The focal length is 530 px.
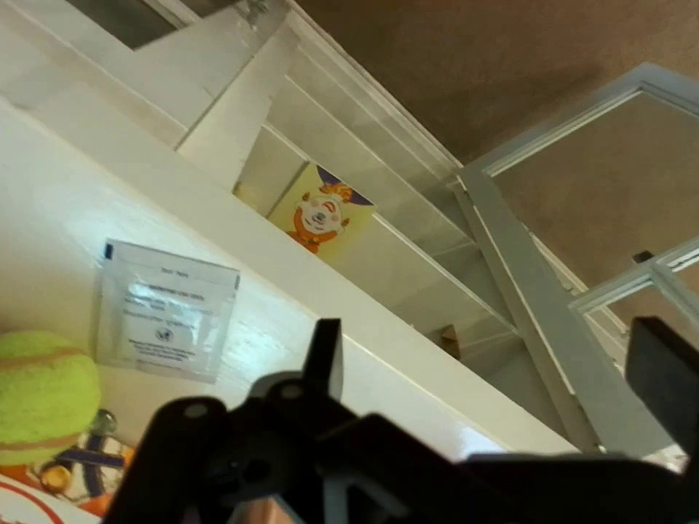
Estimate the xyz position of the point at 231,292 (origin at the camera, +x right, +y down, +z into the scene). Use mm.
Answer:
(-60, 16, 279)

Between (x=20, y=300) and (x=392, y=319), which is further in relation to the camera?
(x=392, y=319)

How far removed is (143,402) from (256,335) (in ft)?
0.269

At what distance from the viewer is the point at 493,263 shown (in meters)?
0.961

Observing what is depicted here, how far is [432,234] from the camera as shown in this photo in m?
1.024

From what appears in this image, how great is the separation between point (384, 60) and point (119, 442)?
1091 mm

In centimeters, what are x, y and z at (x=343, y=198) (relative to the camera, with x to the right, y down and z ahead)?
(-0.7, -8.0, 67.1)

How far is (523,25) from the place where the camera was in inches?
46.99

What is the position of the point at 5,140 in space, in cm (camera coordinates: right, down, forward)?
(-14.5, -5.2, 23.9)

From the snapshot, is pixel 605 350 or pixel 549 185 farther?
pixel 549 185

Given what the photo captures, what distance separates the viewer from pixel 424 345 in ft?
1.187

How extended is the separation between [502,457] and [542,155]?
1.346m

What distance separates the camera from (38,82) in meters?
0.258

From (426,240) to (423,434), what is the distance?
0.720m

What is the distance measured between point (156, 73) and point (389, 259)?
41.1cm

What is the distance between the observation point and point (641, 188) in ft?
4.527

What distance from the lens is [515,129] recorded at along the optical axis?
4.328 ft

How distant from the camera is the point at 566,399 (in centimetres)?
64.6

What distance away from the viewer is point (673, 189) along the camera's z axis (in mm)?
1373

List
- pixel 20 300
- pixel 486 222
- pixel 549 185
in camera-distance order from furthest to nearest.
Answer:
pixel 549 185
pixel 486 222
pixel 20 300

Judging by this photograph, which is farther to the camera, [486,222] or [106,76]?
[486,222]

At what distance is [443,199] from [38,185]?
1090mm

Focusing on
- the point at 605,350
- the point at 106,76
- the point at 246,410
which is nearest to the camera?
the point at 246,410
